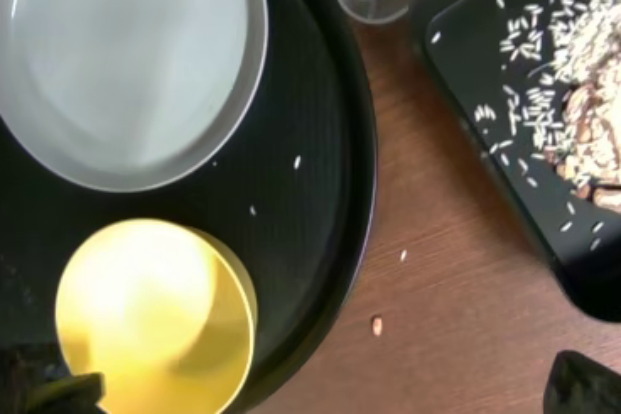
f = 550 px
the yellow bowl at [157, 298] horizontal offset from tool tip (centimeters; use signs: + is left)	7.8
the yellow bowl distance along gripper axis (centimeters)	20.4
Aim at the white plate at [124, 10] image vertical direction	up
the white plate left-right offset relative to the gripper (centimeters; positive means left)	9.8
